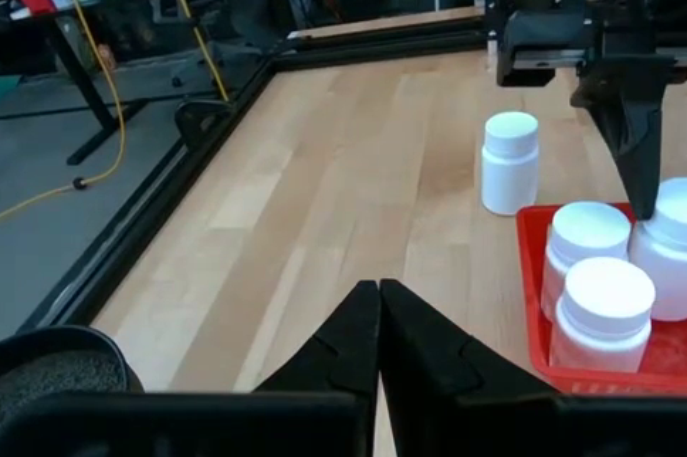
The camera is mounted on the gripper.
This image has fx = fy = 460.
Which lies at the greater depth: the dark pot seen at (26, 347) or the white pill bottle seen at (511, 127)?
white pill bottle
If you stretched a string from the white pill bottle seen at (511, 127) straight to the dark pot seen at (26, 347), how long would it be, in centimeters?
31.0
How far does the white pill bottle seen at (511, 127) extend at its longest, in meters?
0.074
